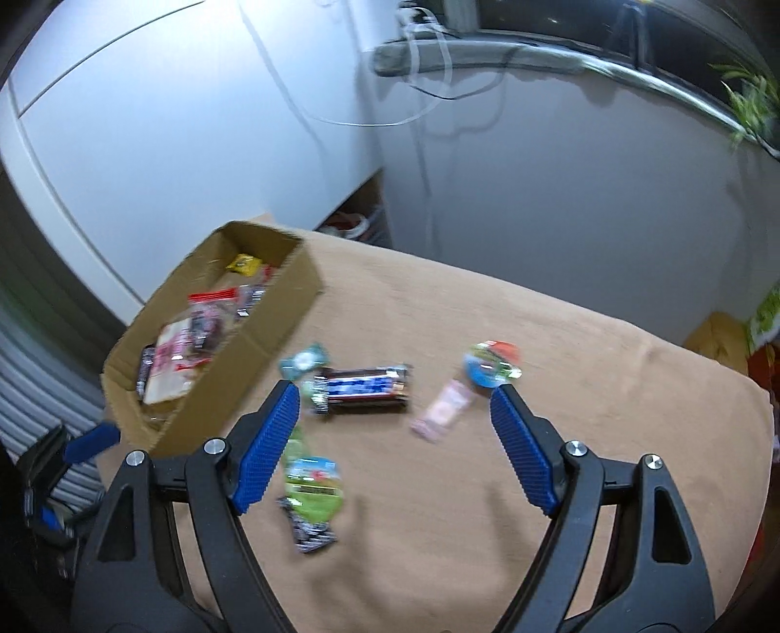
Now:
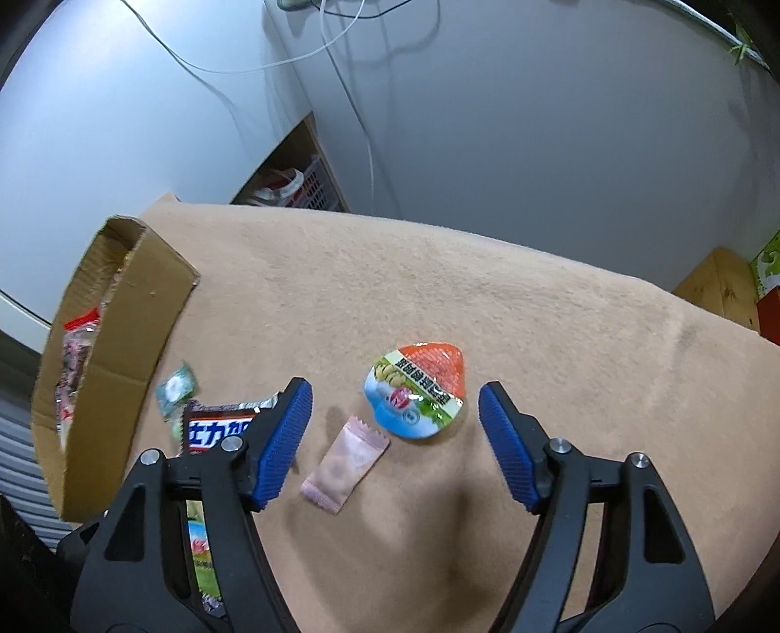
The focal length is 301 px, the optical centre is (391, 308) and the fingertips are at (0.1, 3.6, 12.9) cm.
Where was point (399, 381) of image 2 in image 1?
[485, 356]
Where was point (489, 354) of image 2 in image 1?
[532, 353]
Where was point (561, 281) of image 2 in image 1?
[572, 317]
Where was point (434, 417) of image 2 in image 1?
[505, 375]
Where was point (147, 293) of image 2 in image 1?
[295, 288]
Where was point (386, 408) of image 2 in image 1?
[479, 370]
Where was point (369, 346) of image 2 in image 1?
[463, 343]
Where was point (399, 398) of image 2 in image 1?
[486, 365]
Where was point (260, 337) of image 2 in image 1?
[387, 332]
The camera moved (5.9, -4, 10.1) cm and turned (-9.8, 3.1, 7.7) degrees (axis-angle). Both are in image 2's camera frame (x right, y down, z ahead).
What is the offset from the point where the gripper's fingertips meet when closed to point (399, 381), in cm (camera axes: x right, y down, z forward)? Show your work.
Match in image 1: (485, 356)
Lens distortion: small
Without the rotation = (485, 356) rotated by (9.8, -3.1, -7.7) degrees = (469, 292)
Shift in y = 292 - 381 = -89 px
Pixels from centre = 292 - 308 = -16 px
Depth = (focal length * move down - pixels from centre * move ahead) / shift = (301 * (-4) - (-16) * 10.1) / (-89) = (-1204 - (-161.6)) / (-89) = -1042.4 / (-89) = 11.7 cm
Right of the camera = (x - centre x) * depth / focal length = (399 - 391) * 11.7 / 301 = 0.3 cm
Down from the camera = (y - centre y) * depth / focal length = (381 - 308) * 11.7 / 301 = 2.8 cm
Offset = (right, down, depth) - fingertips = (0.3, 2.8, 11.7) - (0.1, 3.6, 12.9) = (0.2, -0.8, -1.2) cm
Would the fingertips close on that exact spot? maybe
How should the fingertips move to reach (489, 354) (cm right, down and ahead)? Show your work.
Match in image 1: (532, 353)
Lens distortion: small
Without the rotation = (532, 353) rotated by (9.8, -3.1, -7.7) degrees = (513, 283)
Shift in y = 283 - 354 = -71 px
Pixels from centre = 283 - 308 = -25 px
Depth = (focal length * move down - pixels from centre * move ahead) / shift = (301 * (-4) - (-25) * 10.1) / (-71) = (-1204 - (-252.5)) / (-71) = -951.5 / (-71) = 13.4 cm
Right of the camera ≈ 4.6 cm
Down from the camera ≈ 2.2 cm
Offset = (right, down, depth) - fingertips = (4.6, 2.2, 13.4) - (0.1, 3.6, 12.9) = (4.5, -1.4, 0.5) cm
Would the fingertips close on that exact spot? maybe
